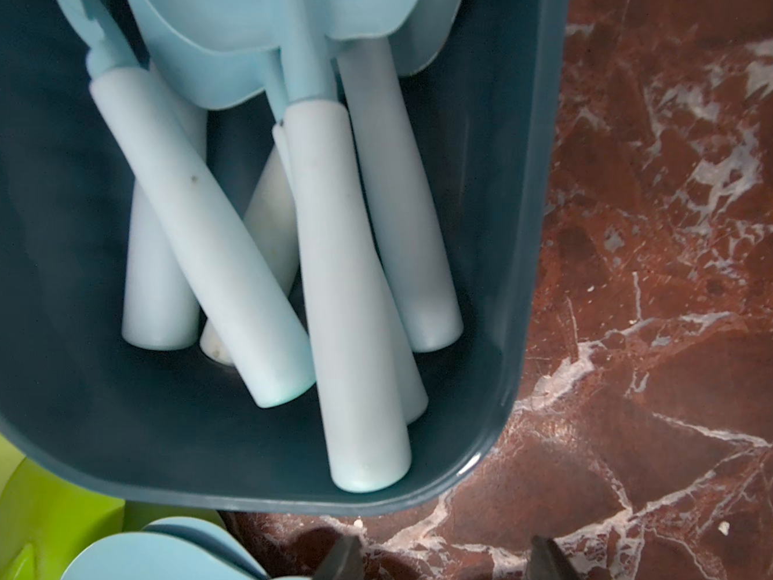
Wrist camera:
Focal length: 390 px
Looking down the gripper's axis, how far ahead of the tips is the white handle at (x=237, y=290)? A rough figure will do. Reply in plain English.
5cm forward.
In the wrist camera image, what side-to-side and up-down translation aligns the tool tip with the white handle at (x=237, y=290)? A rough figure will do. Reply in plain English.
Adjust 7cm left and 4cm up.
